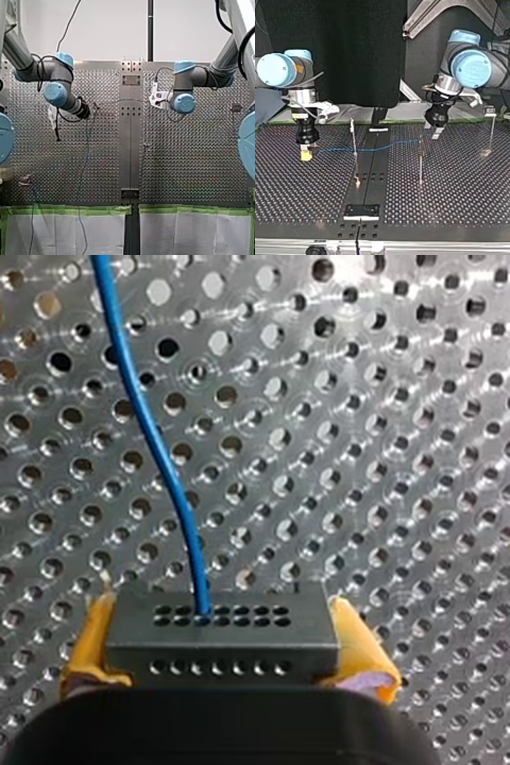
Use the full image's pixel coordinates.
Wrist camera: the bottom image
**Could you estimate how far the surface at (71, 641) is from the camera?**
27.2 centimeters

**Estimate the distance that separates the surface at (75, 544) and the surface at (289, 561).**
9.2 centimeters

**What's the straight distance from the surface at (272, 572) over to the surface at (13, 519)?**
11.1 centimeters

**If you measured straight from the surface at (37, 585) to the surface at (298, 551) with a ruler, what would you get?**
11.2 centimeters

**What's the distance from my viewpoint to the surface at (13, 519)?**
24.8 centimeters

